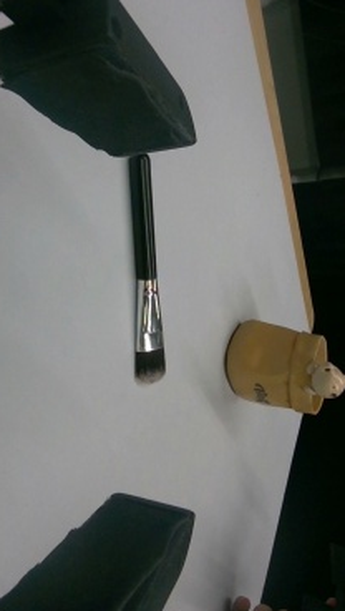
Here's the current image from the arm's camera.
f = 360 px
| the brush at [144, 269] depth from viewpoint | 8.6 in |
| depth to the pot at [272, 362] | 12.7 in |
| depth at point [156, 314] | 9.1 in |
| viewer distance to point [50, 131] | 6.6 in |
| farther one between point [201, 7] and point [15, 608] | Point [201, 7] |
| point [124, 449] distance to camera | 9.1 in |
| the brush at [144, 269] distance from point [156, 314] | 1.2 in |
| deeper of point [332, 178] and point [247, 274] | Point [332, 178] |
